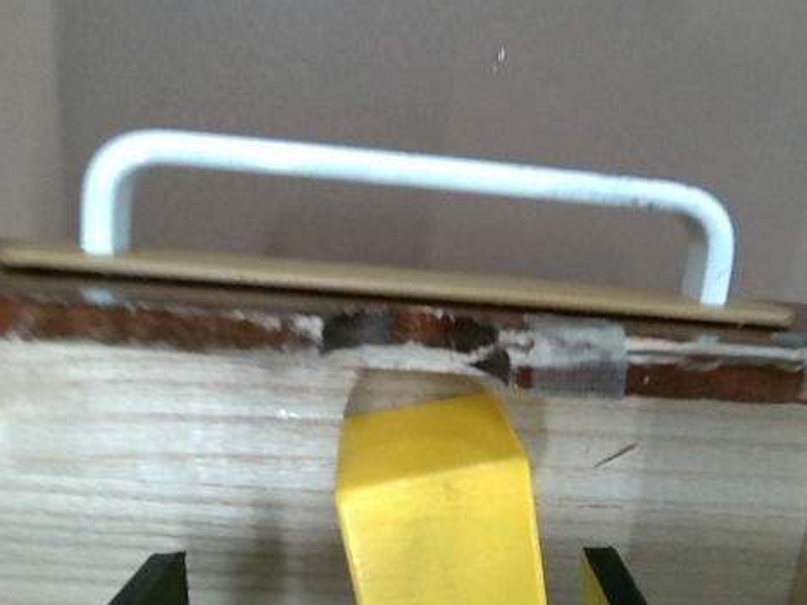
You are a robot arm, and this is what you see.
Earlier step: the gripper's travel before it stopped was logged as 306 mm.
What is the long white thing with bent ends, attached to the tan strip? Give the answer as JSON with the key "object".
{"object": "handle"}
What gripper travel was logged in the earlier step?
The logged gripper travel was 306 mm.
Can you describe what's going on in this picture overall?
A yellow block sits on a pale wood-grained surface, with dark gripper tips showing at the bottom of the view. Behind it runs a worn, reddish-brown edge with chipped patches and a piece of greyish tape. Beyond that is a white handle on a tan strip, against a plain grey-brown surface.
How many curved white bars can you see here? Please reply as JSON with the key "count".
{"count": 1}
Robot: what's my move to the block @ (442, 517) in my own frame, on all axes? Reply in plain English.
The fingertips will meet the block @ (442, 517) after a gripper-frame move of 1.4 cm right, 1.0 cm up and 0.2 cm forward.
